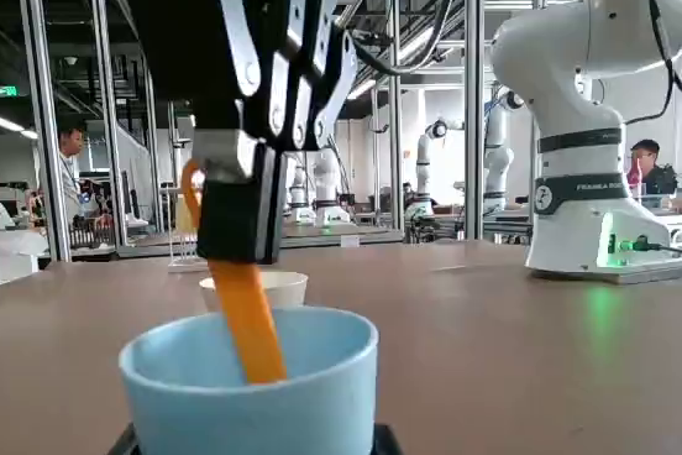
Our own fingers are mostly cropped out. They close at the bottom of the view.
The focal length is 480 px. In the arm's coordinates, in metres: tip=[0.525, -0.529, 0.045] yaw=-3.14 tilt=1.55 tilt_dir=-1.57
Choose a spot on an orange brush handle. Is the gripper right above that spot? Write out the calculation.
Orange brush handle: at (247, 315)
Spot straight below the gripper: (263, 439)
Offset right in the picture ≈ -0.002 m
Offset up in the picture ≈ -0.004 m
Picture right, in the arm's axes = (cos(yaw), sin(yaw)) = (cos(-3.14), sin(-3.14)) = (-1.000, -0.002)
Picture up, in the arm's axes = (-sin(yaw), cos(yaw)) = (0.002, -1.000)
Move = offset right × picture right + offset up × picture up = -0.002 × (-1.000, -0.002) + (-0.004) × (0.002, -1.000) = (0.002, 0.004) m
New position = tip + move = (0.525, -0.529) + (0.002, 0.004) = (0.527, -0.525) m
Length of the move = √(0.002² + 0.004²) = 0.004 m
Lined up (within 0.02 m)? 0.004 < 0.02, so yes
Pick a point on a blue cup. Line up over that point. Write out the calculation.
Blue cup: at (257, 445)
Spot straight below the gripper: (263, 439)
Offset right in the picture ≈ 0.004 m
Offset up in the picture ≈ -0.053 m
Picture right, in the arm's axes = (cos(yaw), sin(yaw)) = (cos(-3.14), sin(-3.14)) = (-1.000, -0.002)
Picture up, in the arm's axes = (-sin(yaw), cos(yaw)) = (0.002, -1.000)
Move = offset right × picture right + offset up × picture up = 0.004 × (-1.000, -0.002) + (-0.053) × (0.002, -1.000) = (-0.004, 0.053) m
New position = tip + move = (0.525, -0.529) + (-0.004, 0.053) = (0.521, -0.476) m
Length of the move = √((-0.004)² + 0.053²) = 0.053 m
Lined up to begin with (within 0.02 m)? 0.053 ≥ 0.02, so no
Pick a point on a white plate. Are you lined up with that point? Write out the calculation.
White plate: at (279, 288)
Spot straight below the gripper: (263, 439)
Offset right in the picture ≈ -0.007 m (as if seen from straight overhead; perspective puts the point's pixel right of the landing spot)
Offset up in the picture ≈ 0.333 m
Picture right, in the arm's axes = (cos(yaw), sin(yaw)) = (cos(-3.14), sin(-3.14)) = (-1.000, -0.002)
Picture up, in the arm's axes = (-sin(yaw), cos(yaw)) = (0.002, -1.000)
Move = offset right × picture right + offset up × picture up = -0.007 × (-1.000, -0.002) + 0.333 × (0.002, -1.000) = (0.008, -0.333) m
New position = tip + move = (0.525, -0.529) + (0.008, -0.333) = (0.533, -0.862) m
Length of the move = √(0.008² + (-0.333)²) = 0.333 m
Lined up (within 0.02 m)? 0.333 ≥ 0.02, so no
